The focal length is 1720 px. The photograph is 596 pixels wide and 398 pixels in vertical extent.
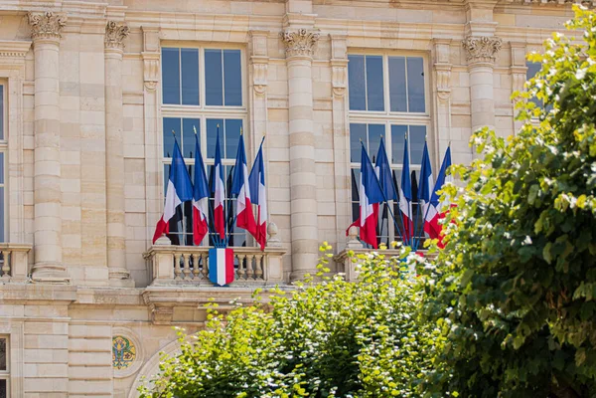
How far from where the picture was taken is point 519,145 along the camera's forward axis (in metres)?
24.3

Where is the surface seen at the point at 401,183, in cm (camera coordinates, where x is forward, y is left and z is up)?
(4178, -251, 37)

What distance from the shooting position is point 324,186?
1639 inches

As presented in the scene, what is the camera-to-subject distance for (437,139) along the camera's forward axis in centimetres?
4256

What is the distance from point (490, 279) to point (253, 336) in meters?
9.48

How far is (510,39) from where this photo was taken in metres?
43.5

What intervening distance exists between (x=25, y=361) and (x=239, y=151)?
7.02 m

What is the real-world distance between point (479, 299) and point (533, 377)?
6.19 ft

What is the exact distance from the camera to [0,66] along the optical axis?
40.0 metres

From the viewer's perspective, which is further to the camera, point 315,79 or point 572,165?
point 315,79

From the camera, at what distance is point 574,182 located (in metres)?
22.8

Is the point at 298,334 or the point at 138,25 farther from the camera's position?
the point at 138,25

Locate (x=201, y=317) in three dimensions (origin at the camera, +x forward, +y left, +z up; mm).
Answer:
(39625, 2225, -2727)

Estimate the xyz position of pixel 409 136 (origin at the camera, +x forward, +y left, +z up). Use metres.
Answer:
(42.69, -2.77, 1.54)

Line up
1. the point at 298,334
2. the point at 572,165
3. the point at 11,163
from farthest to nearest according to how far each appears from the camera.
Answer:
the point at 11,163 > the point at 298,334 > the point at 572,165

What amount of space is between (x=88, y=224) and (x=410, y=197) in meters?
7.82

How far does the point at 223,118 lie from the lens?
137 ft

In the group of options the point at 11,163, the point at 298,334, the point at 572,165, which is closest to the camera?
the point at 572,165

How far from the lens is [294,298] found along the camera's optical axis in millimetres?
33281

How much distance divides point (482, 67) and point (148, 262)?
9.81m

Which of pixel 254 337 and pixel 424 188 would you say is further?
pixel 424 188

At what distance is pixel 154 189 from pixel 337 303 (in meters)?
9.15

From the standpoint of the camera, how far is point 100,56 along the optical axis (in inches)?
1592
